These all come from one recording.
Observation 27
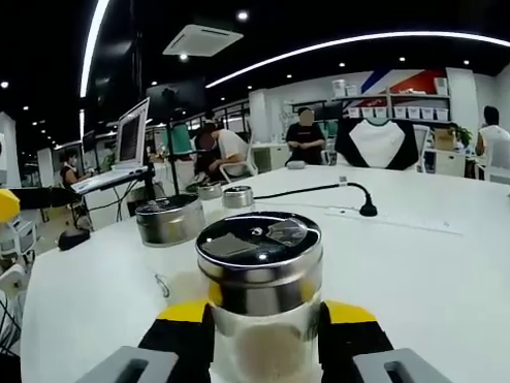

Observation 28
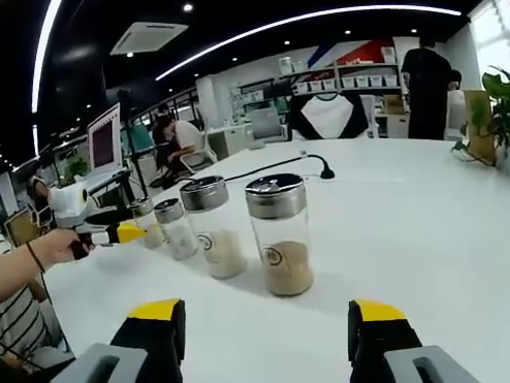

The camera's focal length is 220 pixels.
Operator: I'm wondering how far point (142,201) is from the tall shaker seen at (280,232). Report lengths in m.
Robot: 0.279 m
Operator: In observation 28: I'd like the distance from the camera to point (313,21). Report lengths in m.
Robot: 3.510 m
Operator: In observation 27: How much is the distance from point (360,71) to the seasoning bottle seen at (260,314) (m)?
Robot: 5.729 m
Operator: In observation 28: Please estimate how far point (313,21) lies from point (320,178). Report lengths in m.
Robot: 4.845 m
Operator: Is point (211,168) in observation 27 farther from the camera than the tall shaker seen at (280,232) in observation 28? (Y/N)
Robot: Y
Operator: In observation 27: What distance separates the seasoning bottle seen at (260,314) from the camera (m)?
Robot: 0.072 m
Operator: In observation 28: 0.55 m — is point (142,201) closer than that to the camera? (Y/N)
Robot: Y
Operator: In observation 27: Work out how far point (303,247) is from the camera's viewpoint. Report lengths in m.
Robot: 0.075 m
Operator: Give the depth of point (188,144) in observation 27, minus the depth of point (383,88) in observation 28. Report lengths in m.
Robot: -1.799 m
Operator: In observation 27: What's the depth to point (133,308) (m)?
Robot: 0.195 m
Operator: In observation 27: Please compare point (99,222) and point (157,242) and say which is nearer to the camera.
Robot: point (157,242)
